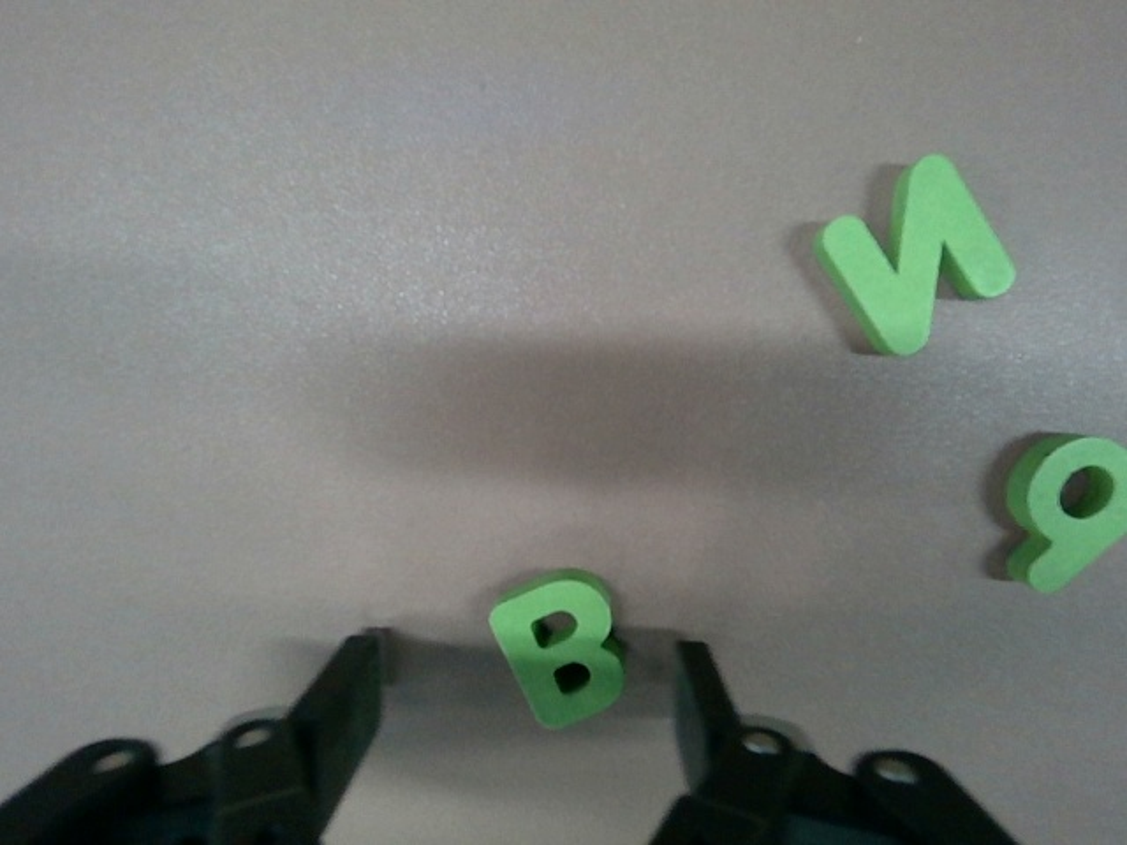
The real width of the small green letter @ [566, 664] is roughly 23mm.
